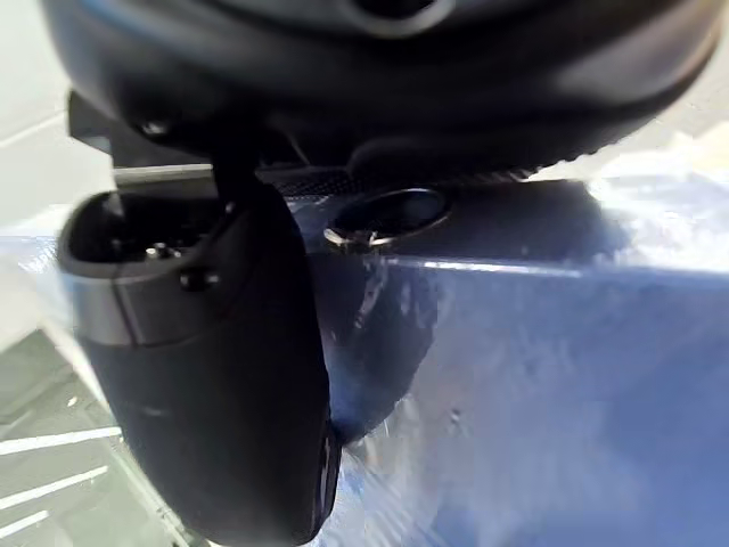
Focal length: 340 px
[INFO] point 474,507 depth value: 9.9 centimetres
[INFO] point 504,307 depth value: 6.5 centimetres
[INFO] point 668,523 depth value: 7.8 centimetres
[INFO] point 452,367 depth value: 7.6 centimetres
